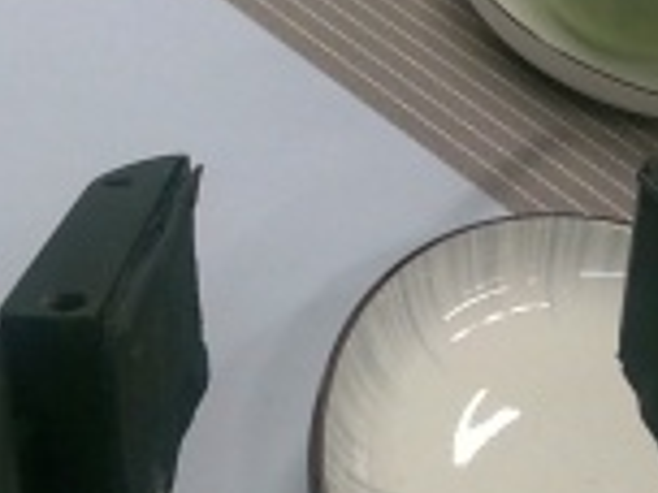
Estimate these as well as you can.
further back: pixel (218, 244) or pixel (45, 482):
Pixel (218, 244)
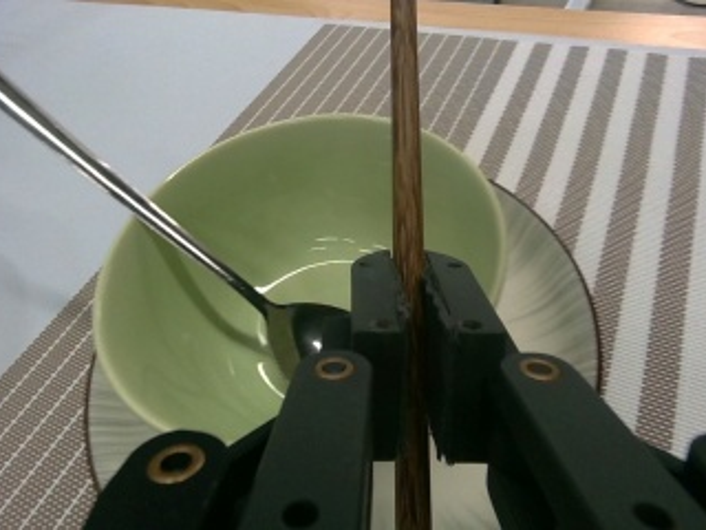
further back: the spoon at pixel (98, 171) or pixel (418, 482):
The spoon at pixel (98, 171)
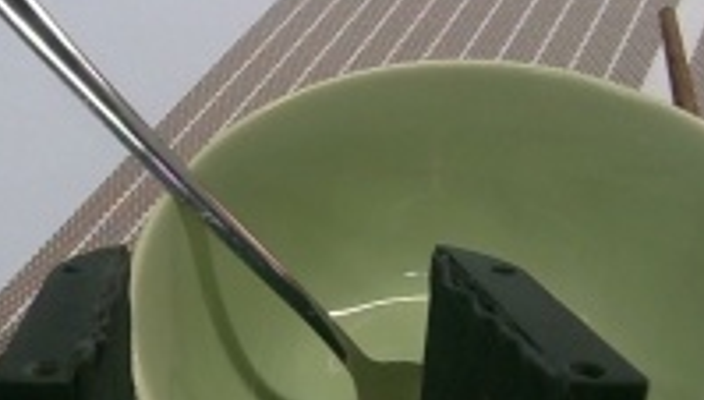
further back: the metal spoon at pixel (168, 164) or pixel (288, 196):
Pixel (288, 196)
